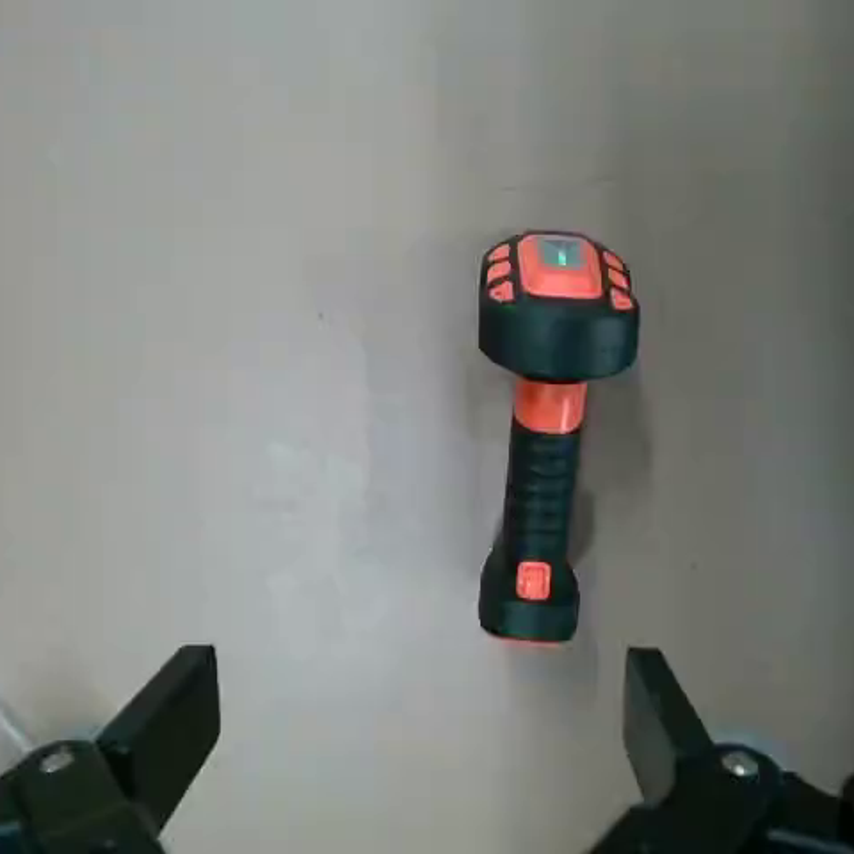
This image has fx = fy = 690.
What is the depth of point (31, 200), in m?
0.37
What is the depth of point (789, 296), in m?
0.37
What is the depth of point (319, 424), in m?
0.39
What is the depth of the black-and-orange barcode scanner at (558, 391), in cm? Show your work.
Physical size: about 19.8 cm
Edges: (558, 233), (558, 641)
Size in pixels = 641 - 233 = 408 px
Distance from the camera = focal length * physical size / size in pixels = 690 * 19.8 / 408 = 33.5 cm
